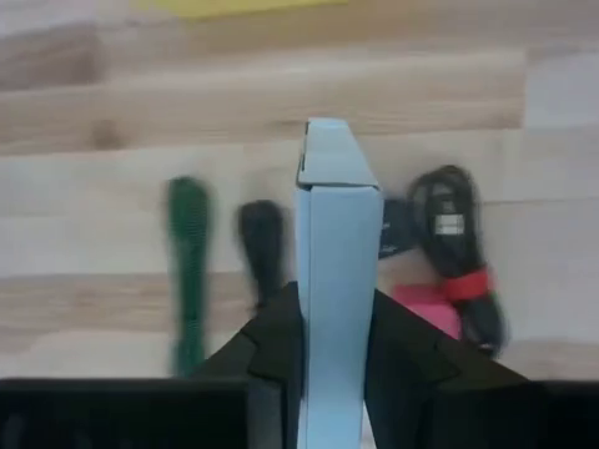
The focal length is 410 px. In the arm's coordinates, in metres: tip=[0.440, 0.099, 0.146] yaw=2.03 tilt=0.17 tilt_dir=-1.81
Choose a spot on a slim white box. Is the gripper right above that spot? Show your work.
Slim white box: at (332, 263)
Spot straight below the gripper: (329, 295)
Offset right in the picture ≈ 0.002 m
Offset up in the picture ≈ 0.019 m
Picture right, in the arm's axes = (cos(yaw), sin(yaw)) = (cos(2.03), sin(2.03)) = (-0.443, 0.896)
Picture up, in the arm's axes = (-sin(yaw), cos(yaw)) = (-0.896, -0.443)
Move = offset right × picture right + offset up × picture up = 0.002 × (-0.443, 0.896) + 0.019 × (-0.896, -0.443) = (-0.018, -0.007) m
Goal = tip + move = (0.440, 0.099) + (-0.018, -0.007) = (0.422, 0.092) m
Distance to move = √((-0.018)² + (-0.007)²) = 0.019 m
Lined up (within 0.02 m)? 0.019 < 0.02, so yes
